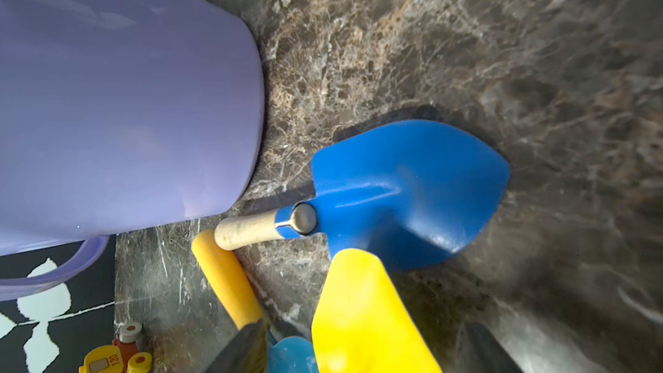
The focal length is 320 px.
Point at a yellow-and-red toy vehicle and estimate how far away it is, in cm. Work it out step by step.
Pixel: (113, 369)
Edge pixels: (84, 361), (150, 368)
Span in pixels = √((150 − 84)² + (368 − 361)²) = 66 px
True span ≈ 8.7 cm
Distance from the camera = focal length × true span ÷ span in pixels = 320 × 8.7 ÷ 66 = 42.2 cm
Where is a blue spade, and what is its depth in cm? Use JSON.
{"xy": [403, 188], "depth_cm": 13.4}
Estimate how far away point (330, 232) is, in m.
0.163
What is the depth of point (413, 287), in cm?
13.7
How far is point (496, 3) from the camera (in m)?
0.116
